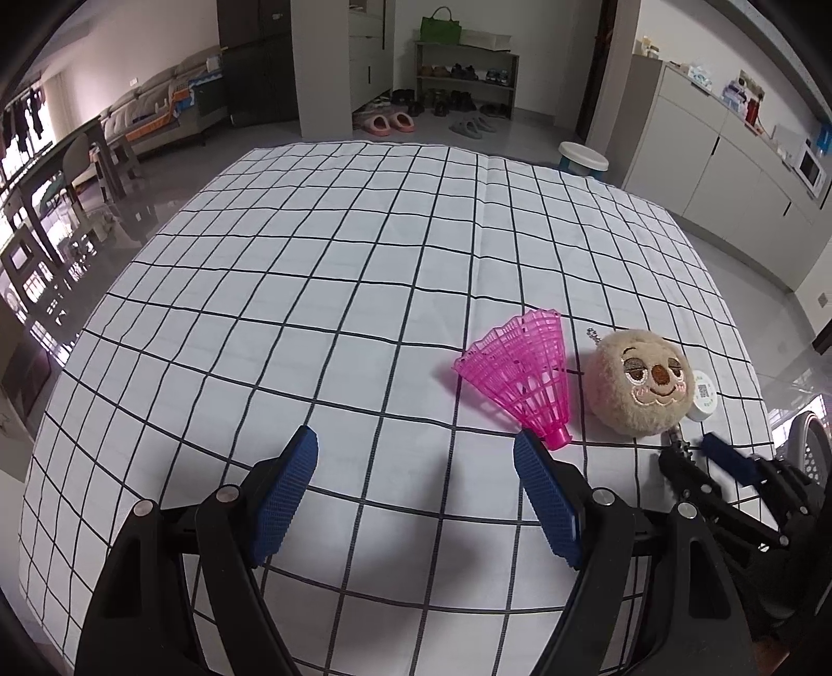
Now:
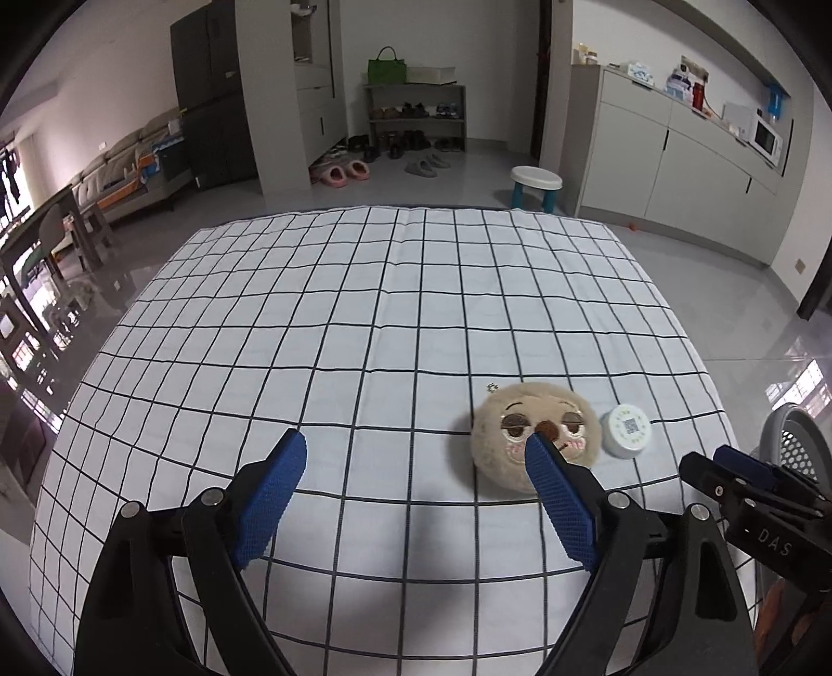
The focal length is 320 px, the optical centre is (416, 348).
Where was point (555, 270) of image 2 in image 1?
[630, 239]
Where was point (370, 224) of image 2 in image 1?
[451, 162]
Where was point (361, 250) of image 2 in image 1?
[447, 184]
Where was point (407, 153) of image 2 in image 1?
[452, 112]
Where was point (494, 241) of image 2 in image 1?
[574, 201]
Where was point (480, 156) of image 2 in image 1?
[526, 127]
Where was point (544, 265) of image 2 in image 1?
[621, 234]
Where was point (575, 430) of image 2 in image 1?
[678, 375]
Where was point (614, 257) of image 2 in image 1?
[677, 241]
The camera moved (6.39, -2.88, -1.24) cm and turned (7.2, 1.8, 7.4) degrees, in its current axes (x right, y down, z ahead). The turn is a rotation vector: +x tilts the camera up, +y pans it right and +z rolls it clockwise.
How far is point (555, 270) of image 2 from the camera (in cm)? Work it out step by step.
In image 1: (630, 239)
Lens distortion: too large to triangulate
Estimated depth ≈ 31.8 cm
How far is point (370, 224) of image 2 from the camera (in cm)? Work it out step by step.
In image 1: (451, 162)
Lens distortion: too large to triangulate
Estimated depth ≈ 38.4 cm
